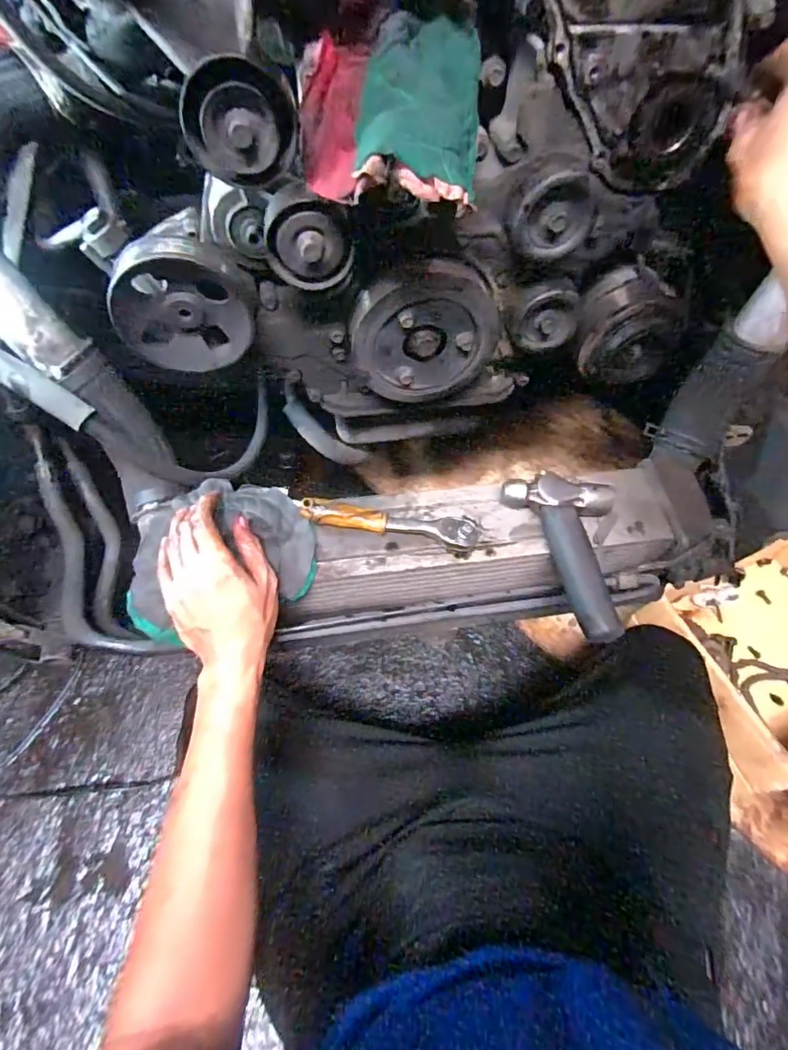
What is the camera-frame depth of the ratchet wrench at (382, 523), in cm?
50.4
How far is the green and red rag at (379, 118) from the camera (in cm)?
36.0
